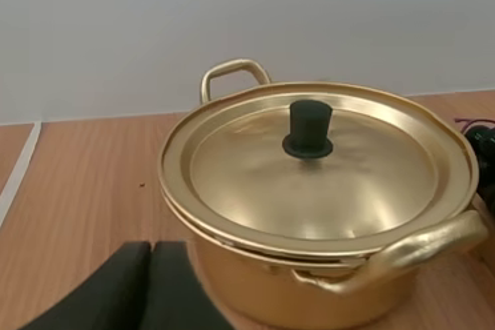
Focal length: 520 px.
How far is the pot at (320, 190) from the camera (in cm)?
25.4
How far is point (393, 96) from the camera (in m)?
0.330
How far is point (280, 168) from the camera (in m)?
0.273
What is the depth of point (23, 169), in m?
0.428
